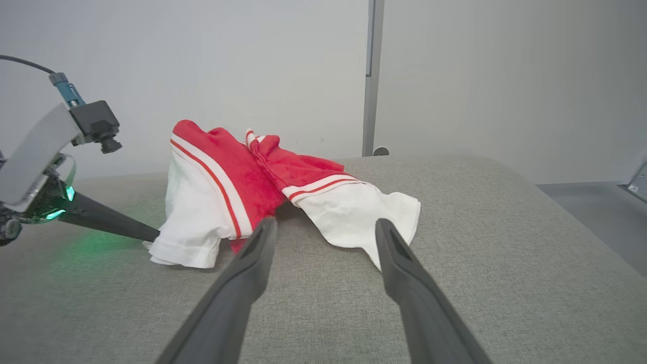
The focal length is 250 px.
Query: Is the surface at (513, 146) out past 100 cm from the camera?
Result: Nope.
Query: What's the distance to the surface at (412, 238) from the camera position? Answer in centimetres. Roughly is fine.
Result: 27 cm.
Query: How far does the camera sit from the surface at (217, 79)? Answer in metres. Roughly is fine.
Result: 0.53 m.
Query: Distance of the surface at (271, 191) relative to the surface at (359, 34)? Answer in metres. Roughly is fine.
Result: 0.42 m.
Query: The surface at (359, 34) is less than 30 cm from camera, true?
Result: Nope.
